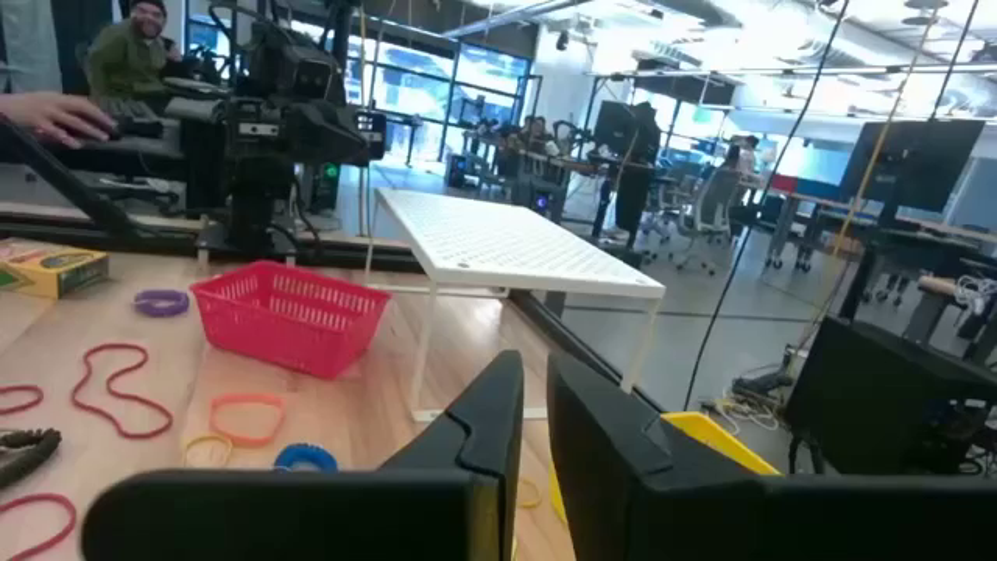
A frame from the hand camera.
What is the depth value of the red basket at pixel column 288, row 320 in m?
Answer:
Estimated at 0.437 meters.
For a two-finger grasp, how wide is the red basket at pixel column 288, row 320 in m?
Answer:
0.163 meters, roughly.
